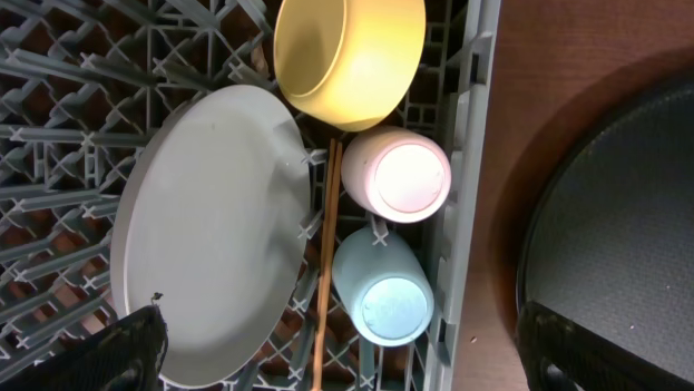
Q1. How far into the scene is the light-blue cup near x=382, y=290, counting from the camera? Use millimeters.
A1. About 239 millimeters from the camera.

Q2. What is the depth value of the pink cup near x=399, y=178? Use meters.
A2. Around 0.230 meters.

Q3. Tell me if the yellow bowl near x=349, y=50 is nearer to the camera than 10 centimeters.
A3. no

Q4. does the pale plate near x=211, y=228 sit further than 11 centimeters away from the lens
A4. yes

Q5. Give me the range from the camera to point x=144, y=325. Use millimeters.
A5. Point x=144, y=325 sits about 85 millimeters away.

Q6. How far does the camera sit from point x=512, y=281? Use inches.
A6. I'd estimate 13.4 inches.

